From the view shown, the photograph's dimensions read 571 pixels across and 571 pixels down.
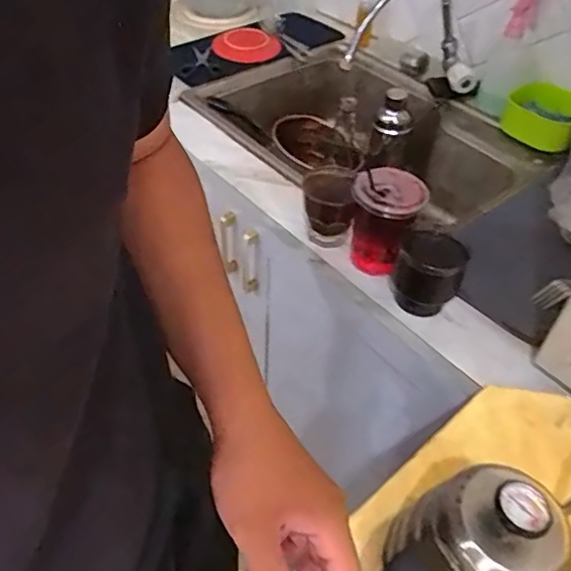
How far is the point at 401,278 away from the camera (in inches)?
27.35

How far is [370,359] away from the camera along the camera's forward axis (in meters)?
0.777

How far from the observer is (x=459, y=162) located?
37.94 inches

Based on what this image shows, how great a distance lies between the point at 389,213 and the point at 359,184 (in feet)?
0.165

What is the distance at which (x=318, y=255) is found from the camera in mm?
752

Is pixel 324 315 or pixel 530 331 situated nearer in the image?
pixel 530 331

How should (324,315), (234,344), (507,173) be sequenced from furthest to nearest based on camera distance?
1. (507,173)
2. (324,315)
3. (234,344)

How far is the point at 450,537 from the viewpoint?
408 mm

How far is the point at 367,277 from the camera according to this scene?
0.726 metres

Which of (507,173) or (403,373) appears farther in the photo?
(507,173)

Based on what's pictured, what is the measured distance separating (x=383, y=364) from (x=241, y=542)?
0.452m

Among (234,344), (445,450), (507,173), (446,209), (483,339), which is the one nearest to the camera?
(234,344)

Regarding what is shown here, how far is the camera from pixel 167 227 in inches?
15.41

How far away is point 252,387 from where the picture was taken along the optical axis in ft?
1.234

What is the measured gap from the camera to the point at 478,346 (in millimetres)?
675

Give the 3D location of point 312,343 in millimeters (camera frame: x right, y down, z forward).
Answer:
(41, 86, 862)

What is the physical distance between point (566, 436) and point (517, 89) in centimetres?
67.0

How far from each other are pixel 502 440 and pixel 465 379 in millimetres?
76

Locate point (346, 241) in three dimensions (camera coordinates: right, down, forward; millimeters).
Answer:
(81, -60, 742)

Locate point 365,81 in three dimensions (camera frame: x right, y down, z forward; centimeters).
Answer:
(16.8, -43.0, 114.4)

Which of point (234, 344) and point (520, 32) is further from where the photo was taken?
point (520, 32)

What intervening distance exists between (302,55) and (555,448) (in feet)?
2.809

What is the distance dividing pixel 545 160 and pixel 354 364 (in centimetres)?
45.7
